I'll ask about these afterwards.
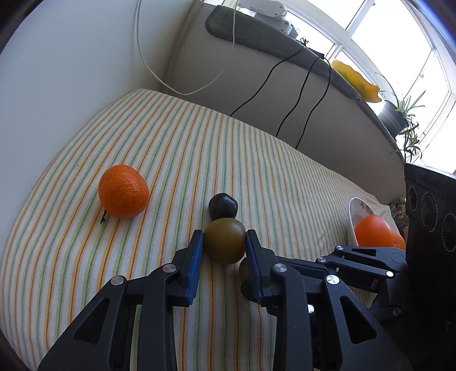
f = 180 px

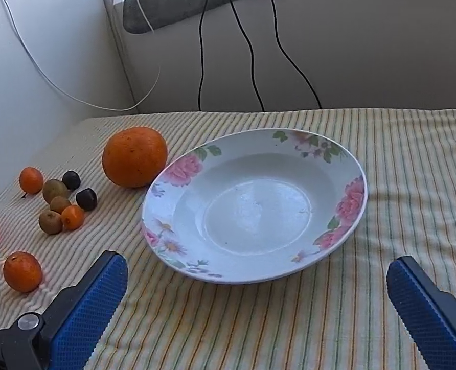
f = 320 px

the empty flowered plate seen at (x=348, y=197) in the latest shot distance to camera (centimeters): 22
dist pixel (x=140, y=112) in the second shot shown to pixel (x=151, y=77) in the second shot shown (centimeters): 8
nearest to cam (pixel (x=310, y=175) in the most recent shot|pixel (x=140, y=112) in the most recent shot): pixel (x=310, y=175) in the most recent shot
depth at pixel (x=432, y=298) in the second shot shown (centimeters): 7
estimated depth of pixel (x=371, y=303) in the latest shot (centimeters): 17
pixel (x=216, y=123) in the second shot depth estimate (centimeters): 41
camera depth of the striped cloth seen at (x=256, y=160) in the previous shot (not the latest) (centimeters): 23
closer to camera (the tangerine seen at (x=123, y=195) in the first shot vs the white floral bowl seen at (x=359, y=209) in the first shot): tangerine
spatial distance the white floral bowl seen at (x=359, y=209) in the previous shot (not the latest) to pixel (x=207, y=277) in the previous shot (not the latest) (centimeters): 28
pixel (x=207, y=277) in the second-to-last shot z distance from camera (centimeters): 11
